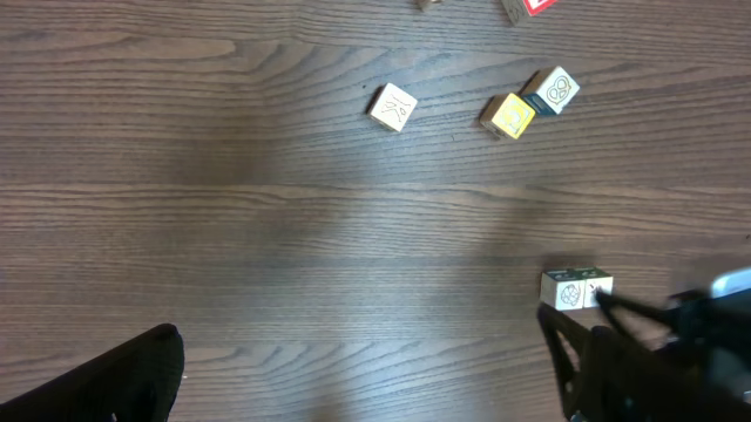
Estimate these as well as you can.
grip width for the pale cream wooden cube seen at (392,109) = 2.9 cm.
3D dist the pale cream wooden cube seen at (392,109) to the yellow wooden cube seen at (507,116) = 10.0 cm.
